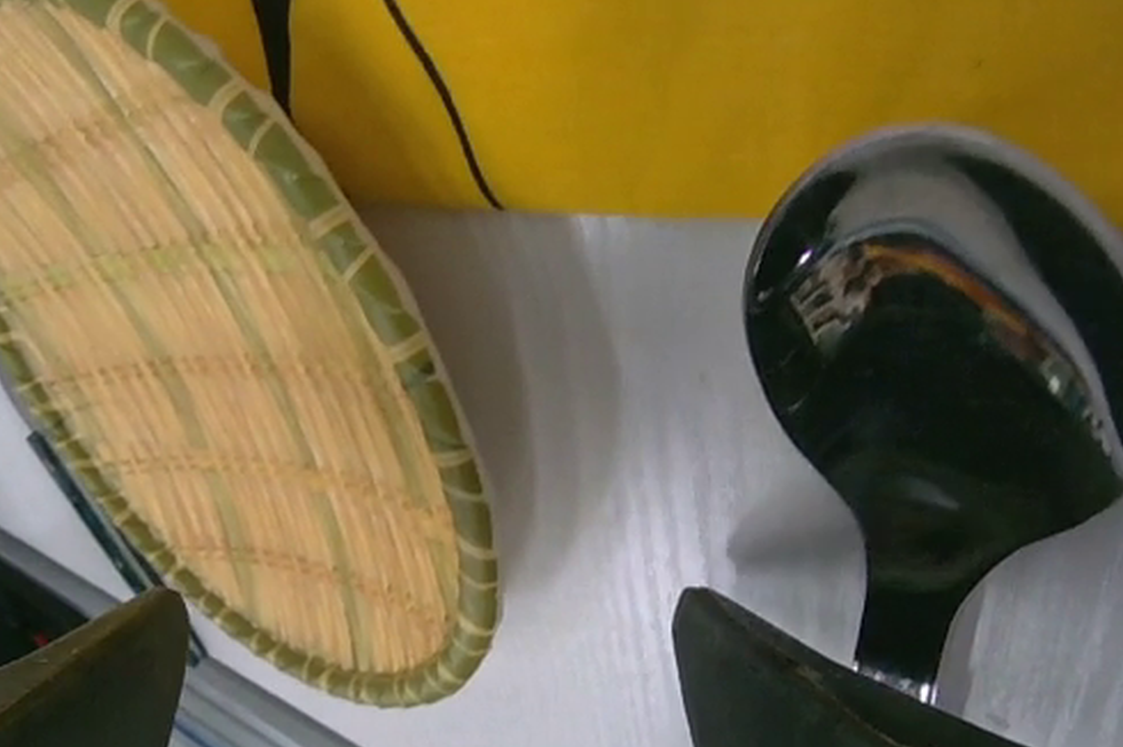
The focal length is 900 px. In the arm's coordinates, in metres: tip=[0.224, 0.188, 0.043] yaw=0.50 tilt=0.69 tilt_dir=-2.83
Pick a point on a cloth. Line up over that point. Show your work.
Cloth: at (535, 67)
Spot straight below the gripper: (467, 567)
Error right in the picture: about -0.006 m, after correcting for the viewing angle (in raw pixels, the point is right of the landing spot)
Error up in the picture: about 0.077 m
Picture right, in the arm's axes = (cos(yaw), sin(yaw)) = (cos(0.50), sin(0.50)) = (0.878, 0.479)
Picture up, in the arm's axes = (-sin(yaw), cos(yaw)) = (-0.479, 0.878)
Move = error right * picture right + error up * picture up = -0.006 * (0.878, 0.479) + 0.077 * (-0.479, 0.878) = (-0.042, 0.065) m
Target = tip + move = (0.224, 0.188) + (-0.042, 0.065) = (0.182, 0.253) m
Distance to move = sqrt((-0.042)^2 + 0.065^2) = 0.077 m
Lined up before the move (within 0.02 m)? 0.077 >= 0.02, so no
